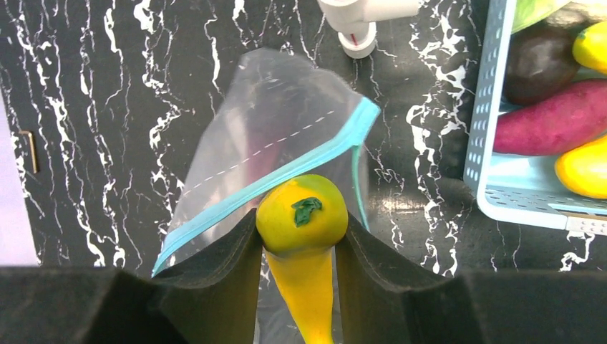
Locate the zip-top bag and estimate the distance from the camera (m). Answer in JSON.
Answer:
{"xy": [279, 107], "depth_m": 0.358}

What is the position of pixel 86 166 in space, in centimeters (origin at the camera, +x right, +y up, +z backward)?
(-30.9, 1.2, -43.6)

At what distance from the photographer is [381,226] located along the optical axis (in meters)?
0.353

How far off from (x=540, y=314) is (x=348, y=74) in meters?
0.329

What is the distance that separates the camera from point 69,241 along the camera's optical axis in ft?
1.529

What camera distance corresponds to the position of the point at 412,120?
12.89 inches

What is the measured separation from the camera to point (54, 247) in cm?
47.5

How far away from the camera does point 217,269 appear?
0.077 metres

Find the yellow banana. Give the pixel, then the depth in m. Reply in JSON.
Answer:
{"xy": [303, 301], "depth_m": 0.159}

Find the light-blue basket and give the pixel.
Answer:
(487, 107)

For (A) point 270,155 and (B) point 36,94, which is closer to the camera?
(A) point 270,155

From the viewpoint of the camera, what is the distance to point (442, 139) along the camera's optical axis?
0.323 m

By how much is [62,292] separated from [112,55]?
461 millimetres

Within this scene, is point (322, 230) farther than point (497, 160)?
No

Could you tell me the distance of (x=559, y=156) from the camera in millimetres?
295

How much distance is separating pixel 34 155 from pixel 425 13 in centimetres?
55.5

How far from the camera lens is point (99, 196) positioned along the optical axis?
1.440 feet

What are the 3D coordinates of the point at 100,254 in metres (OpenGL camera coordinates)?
(-0.302, -0.117, -0.455)

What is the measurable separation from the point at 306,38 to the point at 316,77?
0.142 feet

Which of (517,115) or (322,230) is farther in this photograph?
(517,115)
